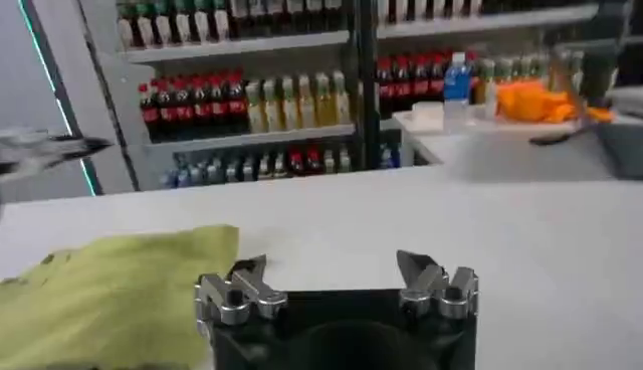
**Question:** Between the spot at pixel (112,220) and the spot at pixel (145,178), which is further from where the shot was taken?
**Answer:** The spot at pixel (145,178)

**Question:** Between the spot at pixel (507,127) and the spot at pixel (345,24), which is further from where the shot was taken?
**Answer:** The spot at pixel (345,24)

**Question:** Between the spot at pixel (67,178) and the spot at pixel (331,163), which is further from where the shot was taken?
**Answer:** The spot at pixel (67,178)

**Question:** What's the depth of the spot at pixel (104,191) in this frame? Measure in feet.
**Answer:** 6.8 ft

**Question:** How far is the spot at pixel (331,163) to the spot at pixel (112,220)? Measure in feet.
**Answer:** 3.1 ft

